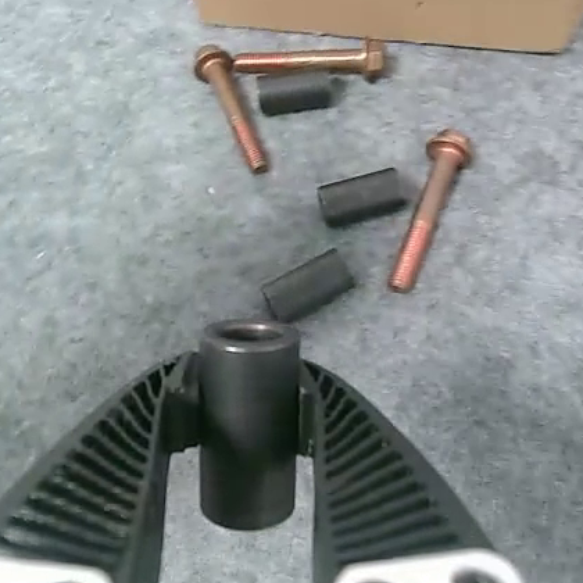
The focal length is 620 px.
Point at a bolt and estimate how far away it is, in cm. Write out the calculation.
Pixel: (451, 151)
Endpoints: (389, 284), (458, 132)
Span in pixels = √((458 - 389)² + (284 - 132)²) = 167 px
Physical span ≈ 7.2 cm
Depth = focal length · physical span / span in pixels = 620 · 7.2 / 167 = 26.7 cm
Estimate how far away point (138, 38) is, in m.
0.339
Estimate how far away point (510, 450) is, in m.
0.220
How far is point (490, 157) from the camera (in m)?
0.275
